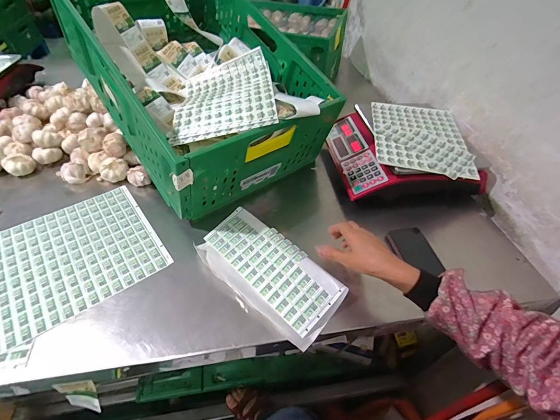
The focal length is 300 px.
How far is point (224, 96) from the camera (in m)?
0.61
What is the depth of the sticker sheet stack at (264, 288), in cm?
55.0
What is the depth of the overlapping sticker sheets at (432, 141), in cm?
71.5
